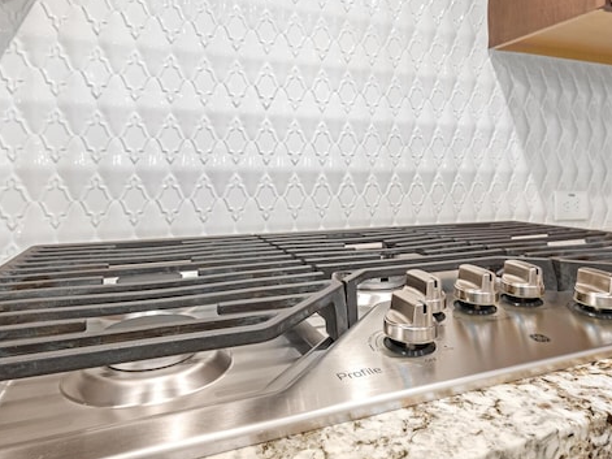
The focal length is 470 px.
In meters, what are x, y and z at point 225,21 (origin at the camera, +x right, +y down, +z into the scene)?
(-0.17, -0.44, 0.99)

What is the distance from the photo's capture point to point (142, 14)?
3.07ft

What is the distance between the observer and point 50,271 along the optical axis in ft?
2.06

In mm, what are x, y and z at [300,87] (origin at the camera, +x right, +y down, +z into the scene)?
(-10, -316, 1041)

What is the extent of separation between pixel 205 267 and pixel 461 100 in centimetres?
86

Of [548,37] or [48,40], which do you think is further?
[548,37]

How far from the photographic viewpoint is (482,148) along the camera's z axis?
3.97 feet

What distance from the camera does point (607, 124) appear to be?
4.46 ft

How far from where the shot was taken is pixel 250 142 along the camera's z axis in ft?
3.31

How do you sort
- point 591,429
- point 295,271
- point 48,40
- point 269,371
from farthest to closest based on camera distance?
point 48,40 → point 295,271 → point 269,371 → point 591,429

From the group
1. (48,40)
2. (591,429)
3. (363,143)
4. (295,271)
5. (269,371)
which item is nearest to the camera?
(591,429)

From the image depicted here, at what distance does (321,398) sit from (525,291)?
30 cm

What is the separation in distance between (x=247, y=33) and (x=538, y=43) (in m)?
0.74

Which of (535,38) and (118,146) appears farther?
(535,38)

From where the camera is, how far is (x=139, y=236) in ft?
3.10

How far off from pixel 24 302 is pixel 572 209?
1.35 meters

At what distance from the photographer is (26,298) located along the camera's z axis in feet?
1.61

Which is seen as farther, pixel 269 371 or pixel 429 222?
pixel 429 222

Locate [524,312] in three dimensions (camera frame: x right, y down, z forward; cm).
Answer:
(23, 9, 48)

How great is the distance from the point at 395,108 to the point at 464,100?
8.2 inches

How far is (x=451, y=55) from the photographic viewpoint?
3.85 ft

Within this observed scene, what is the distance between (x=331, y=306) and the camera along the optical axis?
0.45m

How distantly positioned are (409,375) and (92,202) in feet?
2.52
